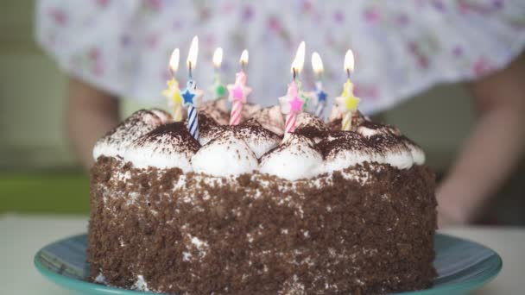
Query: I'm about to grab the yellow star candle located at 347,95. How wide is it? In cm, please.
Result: About 1.4 cm
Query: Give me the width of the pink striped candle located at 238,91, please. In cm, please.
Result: About 1.5 cm
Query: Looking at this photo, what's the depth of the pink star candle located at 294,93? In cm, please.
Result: About 62.2 cm
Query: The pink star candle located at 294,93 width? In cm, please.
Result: About 1.4 cm
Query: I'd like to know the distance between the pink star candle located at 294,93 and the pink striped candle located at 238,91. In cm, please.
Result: About 4.2 cm
